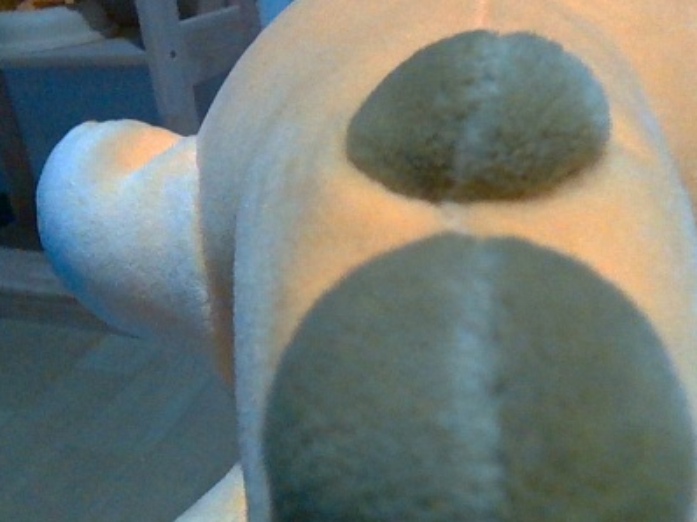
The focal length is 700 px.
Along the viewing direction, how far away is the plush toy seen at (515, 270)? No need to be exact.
6 cm from the camera.
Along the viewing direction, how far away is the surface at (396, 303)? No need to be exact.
6 cm from the camera.
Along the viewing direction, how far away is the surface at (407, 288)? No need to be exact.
6 cm from the camera.
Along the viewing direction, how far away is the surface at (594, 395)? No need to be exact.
6 cm from the camera.
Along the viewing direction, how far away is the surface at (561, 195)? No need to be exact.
6 cm from the camera.
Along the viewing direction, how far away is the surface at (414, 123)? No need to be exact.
6 cm from the camera.
